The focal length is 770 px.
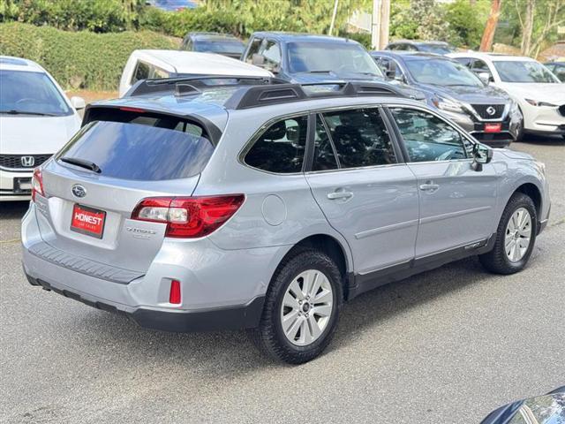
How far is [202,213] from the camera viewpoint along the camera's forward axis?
13.8 feet

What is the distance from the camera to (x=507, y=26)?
50625 millimetres

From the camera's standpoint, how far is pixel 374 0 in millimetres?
23578

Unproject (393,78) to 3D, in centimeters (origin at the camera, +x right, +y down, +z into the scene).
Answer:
(204, -246, 1419)

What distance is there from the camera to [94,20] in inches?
965

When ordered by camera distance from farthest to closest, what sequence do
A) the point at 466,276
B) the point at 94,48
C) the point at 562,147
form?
the point at 94,48
the point at 562,147
the point at 466,276

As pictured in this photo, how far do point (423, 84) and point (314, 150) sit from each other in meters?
9.74

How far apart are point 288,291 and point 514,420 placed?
2006 millimetres

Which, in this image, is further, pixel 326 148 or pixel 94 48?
pixel 94 48

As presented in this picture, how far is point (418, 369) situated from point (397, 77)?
35.2ft

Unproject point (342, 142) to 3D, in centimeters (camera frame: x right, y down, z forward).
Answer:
(40, -46, 515)

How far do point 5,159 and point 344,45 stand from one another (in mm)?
6831

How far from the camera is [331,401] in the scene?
4.30 meters

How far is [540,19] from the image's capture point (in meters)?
41.7

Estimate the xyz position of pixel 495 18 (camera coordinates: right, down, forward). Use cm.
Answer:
(909, -823, 3294)

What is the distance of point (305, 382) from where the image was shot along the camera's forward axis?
4.56 m

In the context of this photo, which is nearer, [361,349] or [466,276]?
[361,349]

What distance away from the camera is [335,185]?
4895 mm

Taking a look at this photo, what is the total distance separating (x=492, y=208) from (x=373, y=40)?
61.2 ft

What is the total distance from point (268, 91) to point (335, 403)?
196 centimetres

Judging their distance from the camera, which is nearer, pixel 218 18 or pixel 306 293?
pixel 306 293

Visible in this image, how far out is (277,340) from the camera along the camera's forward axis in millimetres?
4605

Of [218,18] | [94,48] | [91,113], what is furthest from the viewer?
[218,18]
